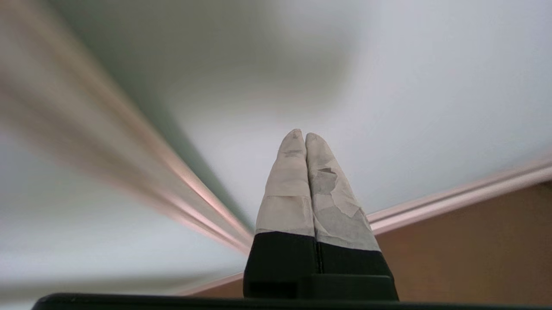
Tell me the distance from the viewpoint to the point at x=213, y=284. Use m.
0.792
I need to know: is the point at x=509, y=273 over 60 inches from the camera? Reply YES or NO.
NO.
